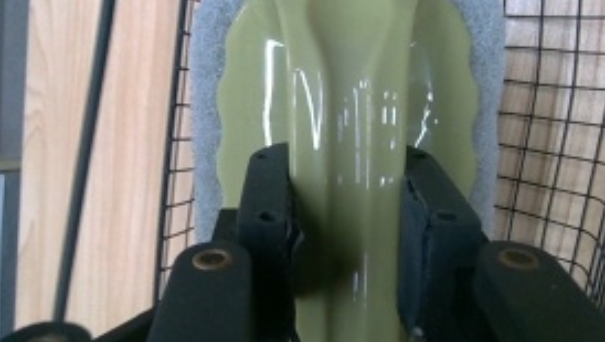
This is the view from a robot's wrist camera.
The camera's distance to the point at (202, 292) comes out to 6.5cm.
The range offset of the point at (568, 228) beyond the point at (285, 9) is 10.2cm.
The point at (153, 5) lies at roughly 27.7cm from the camera.
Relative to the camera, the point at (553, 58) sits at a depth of 18.6cm.
